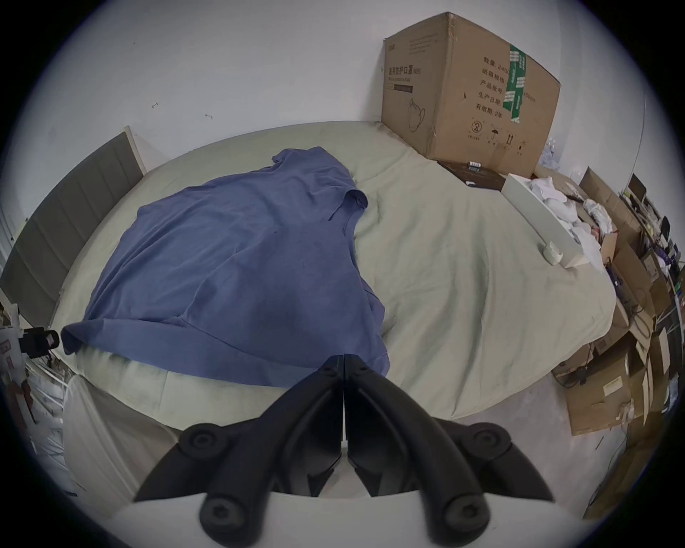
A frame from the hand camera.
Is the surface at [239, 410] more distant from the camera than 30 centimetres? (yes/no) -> No.
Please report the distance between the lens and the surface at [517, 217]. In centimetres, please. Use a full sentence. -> The camera is separated from the surface at [517, 217] by 34.4 centimetres.
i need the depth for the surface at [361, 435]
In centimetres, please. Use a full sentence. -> The estimated depth of the surface at [361, 435] from the camera is 7.4 centimetres.
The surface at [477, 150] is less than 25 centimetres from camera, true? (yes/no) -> No.
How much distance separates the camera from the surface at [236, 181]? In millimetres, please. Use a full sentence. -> The depth of the surface at [236, 181] is 415 millimetres.
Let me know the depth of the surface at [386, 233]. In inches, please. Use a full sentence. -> The z-distance from the camera to the surface at [386, 233] is 11.4 inches.
